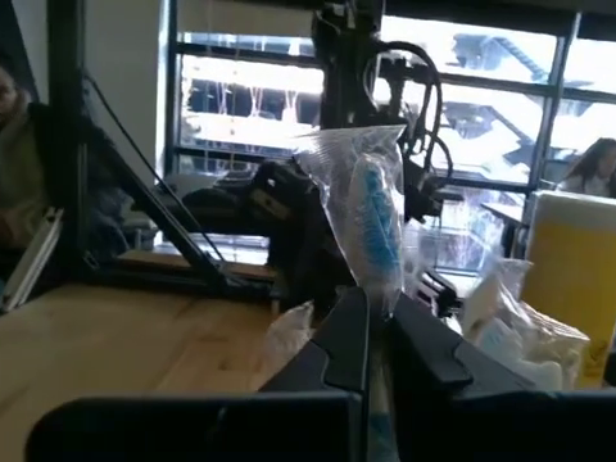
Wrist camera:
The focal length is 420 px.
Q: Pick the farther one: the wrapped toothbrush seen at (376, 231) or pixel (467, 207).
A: pixel (467, 207)
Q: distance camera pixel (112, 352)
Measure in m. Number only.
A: 0.45
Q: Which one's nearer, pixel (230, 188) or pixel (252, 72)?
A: pixel (230, 188)
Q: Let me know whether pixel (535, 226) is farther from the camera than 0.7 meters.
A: Nope
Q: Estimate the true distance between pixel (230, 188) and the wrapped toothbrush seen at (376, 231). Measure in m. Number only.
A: 0.91
